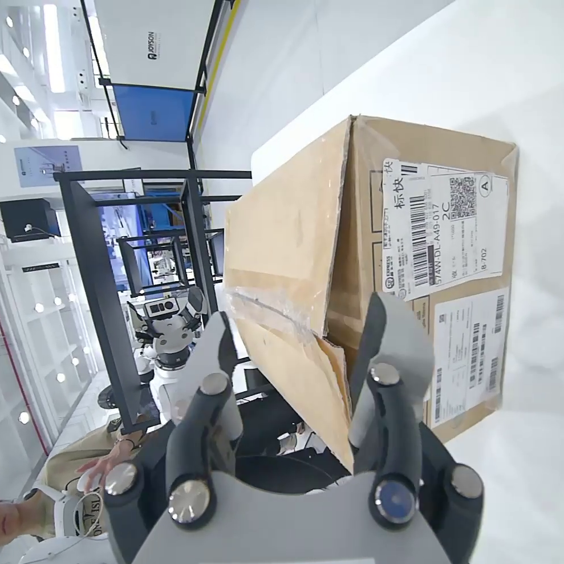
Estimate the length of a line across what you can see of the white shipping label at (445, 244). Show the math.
Physical size ~ 8.3 cm
Opposite edges: (445, 167), (445, 288)
Apparent size = 288 - 167 = 121 px
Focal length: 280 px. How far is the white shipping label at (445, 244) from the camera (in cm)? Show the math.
Depth = focal length * physical size / apparent size = 280 * 8.3 / 121 = 19.2 cm
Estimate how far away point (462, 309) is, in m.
0.209
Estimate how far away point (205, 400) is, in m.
0.077
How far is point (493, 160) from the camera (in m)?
0.195
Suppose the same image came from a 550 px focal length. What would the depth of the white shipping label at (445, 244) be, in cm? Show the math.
Depth = focal length * physical size / apparent size = 550 * 8.3 / 121 = 37.7 cm
